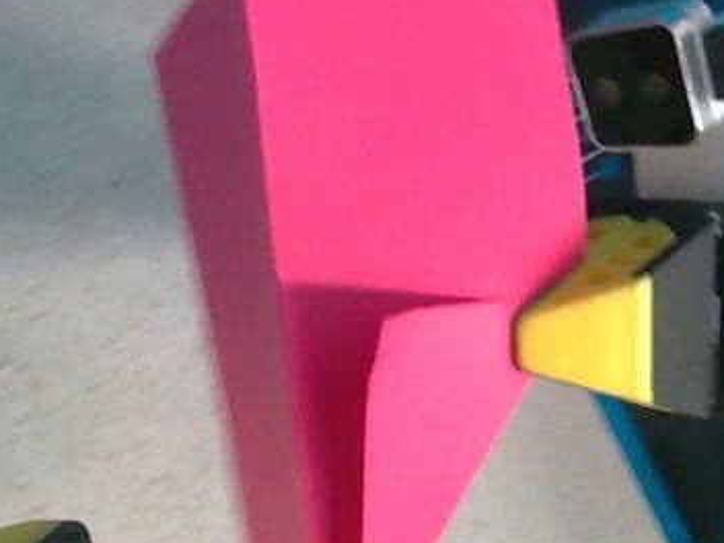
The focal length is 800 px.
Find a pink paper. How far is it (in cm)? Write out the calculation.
Pixel: (367, 95)
Edges: (211, 330), (566, 269)
Size in the image = √((566 - 211)² + (330 - 269)²) = 360 px
Actual size ≈ 9.9 cm
Distance from the camera = focal length × actual size / size in the image = 800 × 9.9 / 360 = 22.0 cm
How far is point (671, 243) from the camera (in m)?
0.23
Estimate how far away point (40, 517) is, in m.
0.31
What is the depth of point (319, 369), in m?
0.19
